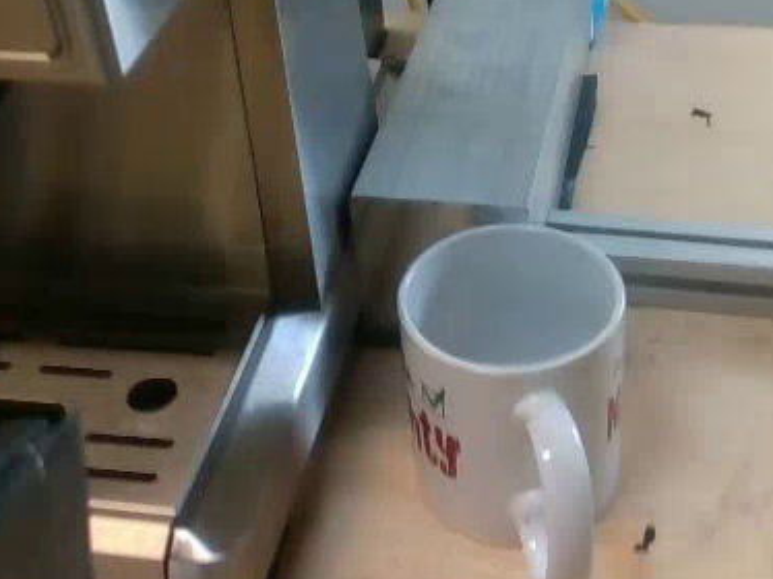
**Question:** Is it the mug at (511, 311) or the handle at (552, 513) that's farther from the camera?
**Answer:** The mug.

